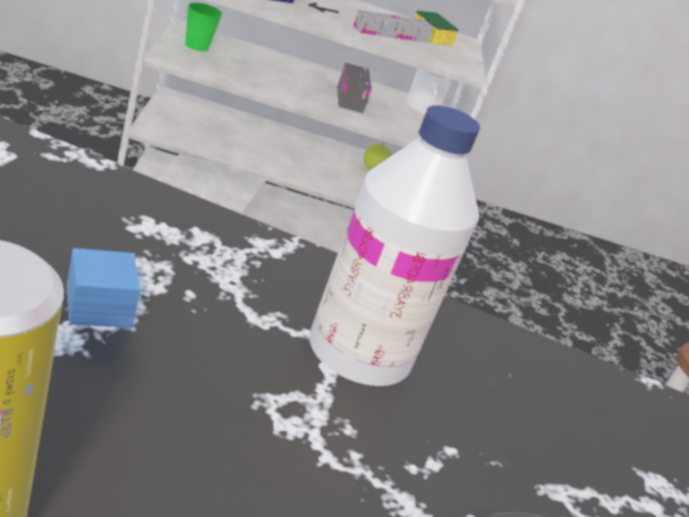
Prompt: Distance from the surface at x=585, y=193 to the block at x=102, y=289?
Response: Around 2419 millimeters

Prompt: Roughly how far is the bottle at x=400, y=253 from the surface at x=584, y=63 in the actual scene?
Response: Around 2216 millimeters

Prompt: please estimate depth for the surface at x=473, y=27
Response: Around 2516 millimeters

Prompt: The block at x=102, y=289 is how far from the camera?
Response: Around 493 millimeters

